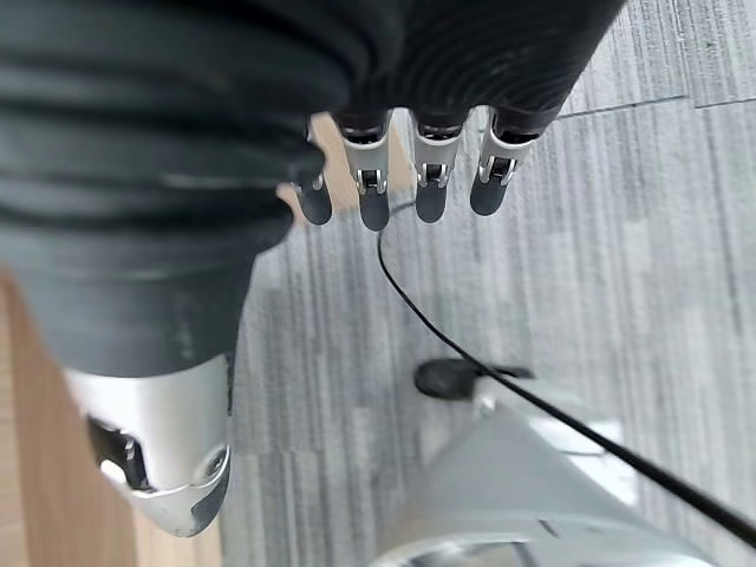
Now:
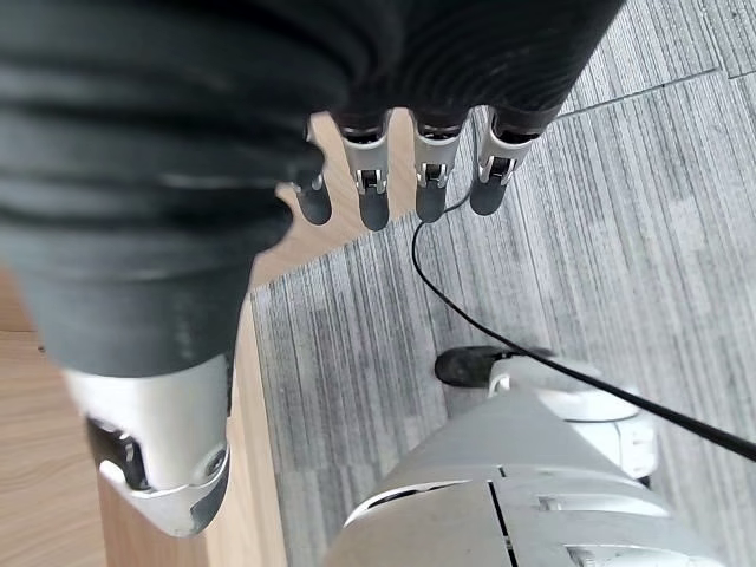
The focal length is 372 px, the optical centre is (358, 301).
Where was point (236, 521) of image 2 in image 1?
hidden
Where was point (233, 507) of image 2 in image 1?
hidden
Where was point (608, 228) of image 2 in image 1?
[567, 240]
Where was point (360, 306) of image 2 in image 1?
[317, 290]
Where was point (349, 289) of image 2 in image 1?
[306, 271]
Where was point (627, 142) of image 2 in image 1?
[594, 157]
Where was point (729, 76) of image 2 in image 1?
[695, 105]
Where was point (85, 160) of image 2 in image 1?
on the gripper
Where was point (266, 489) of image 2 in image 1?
hidden
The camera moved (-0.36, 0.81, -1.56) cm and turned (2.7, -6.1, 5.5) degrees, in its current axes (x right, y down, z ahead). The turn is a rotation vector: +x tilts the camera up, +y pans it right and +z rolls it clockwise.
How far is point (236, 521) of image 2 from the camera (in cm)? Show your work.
In image 1: hidden, so can't triangulate
Estimated depth: about 62.4 cm
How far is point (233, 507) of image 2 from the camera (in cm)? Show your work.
In image 1: hidden, so can't triangulate
Estimated depth: about 62.9 cm
